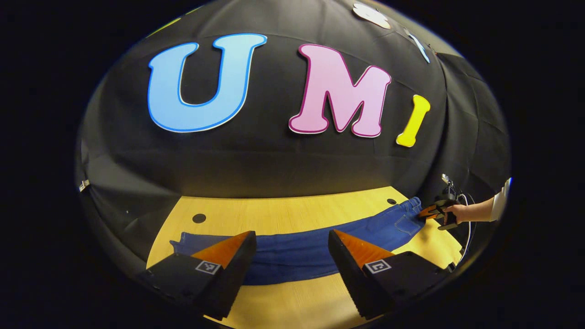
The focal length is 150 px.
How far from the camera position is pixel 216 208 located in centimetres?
46.1

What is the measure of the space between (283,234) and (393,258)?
39.1 cm

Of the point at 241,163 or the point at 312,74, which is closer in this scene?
the point at 312,74

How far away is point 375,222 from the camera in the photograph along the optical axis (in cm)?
45.4

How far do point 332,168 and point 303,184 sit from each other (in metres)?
0.121

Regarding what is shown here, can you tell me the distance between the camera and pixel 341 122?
1.270 ft

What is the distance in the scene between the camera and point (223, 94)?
27.2cm

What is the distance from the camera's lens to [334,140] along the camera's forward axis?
427 mm

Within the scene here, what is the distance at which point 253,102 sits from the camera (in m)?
0.314

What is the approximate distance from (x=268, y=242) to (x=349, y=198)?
1.295 ft

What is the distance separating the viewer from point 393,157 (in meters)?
0.536

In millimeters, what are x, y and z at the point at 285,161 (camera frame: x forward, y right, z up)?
(443, -20, 25)

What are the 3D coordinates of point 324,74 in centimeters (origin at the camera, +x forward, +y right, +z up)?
(29.3, 8.1, 27.1)

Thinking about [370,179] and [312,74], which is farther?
[370,179]

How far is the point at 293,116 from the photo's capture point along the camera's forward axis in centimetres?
35.5

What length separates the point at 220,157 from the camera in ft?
1.280

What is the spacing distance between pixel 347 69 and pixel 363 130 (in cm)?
22.5

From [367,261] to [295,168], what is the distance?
40.2 centimetres

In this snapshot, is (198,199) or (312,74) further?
(198,199)

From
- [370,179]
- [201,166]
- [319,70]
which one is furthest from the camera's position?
[370,179]

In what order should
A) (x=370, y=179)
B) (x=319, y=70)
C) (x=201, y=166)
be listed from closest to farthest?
1. (x=319, y=70)
2. (x=201, y=166)
3. (x=370, y=179)

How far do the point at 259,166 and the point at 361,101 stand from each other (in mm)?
379

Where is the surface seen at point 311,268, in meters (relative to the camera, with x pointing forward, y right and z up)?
(0.302, 0.050, -0.300)
